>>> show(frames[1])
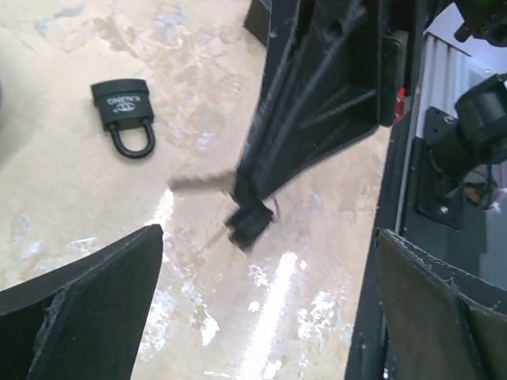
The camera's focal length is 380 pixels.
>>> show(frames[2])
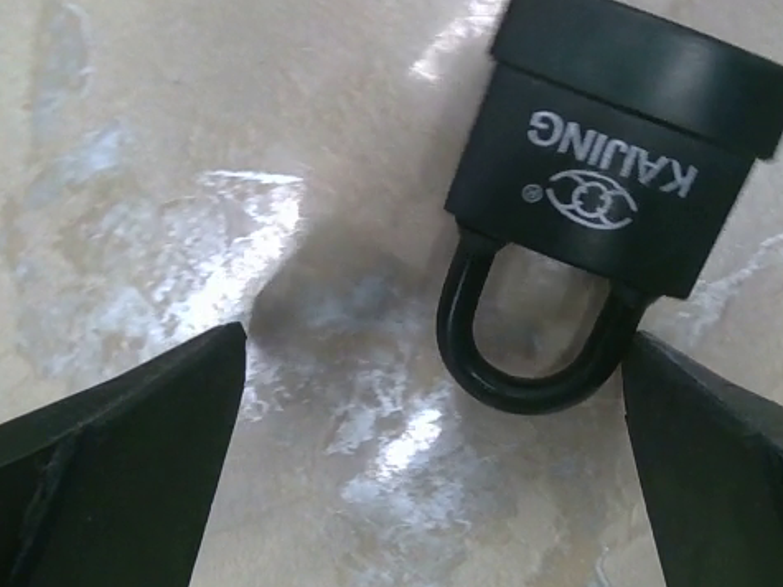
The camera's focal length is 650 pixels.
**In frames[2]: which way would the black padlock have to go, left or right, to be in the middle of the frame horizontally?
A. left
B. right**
A

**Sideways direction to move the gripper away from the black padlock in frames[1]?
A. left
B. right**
B

